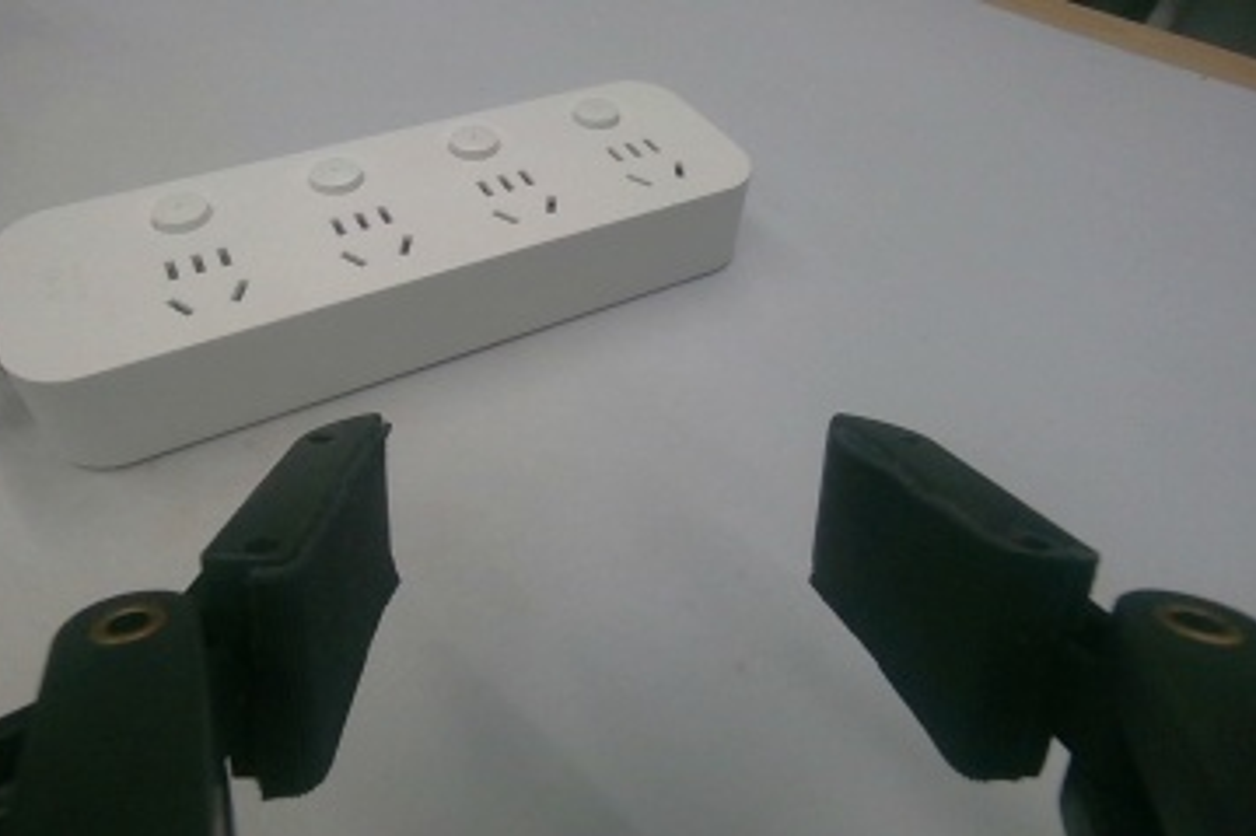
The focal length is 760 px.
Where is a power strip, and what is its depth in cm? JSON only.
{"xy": [208, 299], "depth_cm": 17.9}
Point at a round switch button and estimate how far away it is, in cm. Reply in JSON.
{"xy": [183, 211], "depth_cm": 19.8}
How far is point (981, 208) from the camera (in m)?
0.27
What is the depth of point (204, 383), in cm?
17.9
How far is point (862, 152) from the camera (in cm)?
29.3
